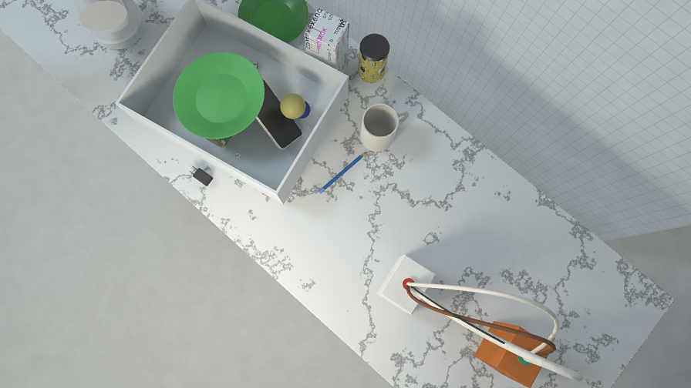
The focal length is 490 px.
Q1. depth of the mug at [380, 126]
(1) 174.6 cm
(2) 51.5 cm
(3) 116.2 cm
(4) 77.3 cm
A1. (3) 116.2 cm

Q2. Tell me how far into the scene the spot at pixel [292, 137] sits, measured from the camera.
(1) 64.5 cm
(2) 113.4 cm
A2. (2) 113.4 cm

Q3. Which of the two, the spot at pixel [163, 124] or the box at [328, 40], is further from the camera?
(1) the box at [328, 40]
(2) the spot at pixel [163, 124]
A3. (2) the spot at pixel [163, 124]

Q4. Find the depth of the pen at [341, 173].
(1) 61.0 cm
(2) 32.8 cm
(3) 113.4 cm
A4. (3) 113.4 cm

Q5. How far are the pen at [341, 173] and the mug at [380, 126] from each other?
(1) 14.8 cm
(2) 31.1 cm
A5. (1) 14.8 cm

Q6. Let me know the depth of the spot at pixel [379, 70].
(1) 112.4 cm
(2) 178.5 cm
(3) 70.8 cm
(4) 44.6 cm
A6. (1) 112.4 cm

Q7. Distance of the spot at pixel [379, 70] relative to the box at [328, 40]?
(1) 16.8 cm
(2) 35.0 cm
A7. (1) 16.8 cm

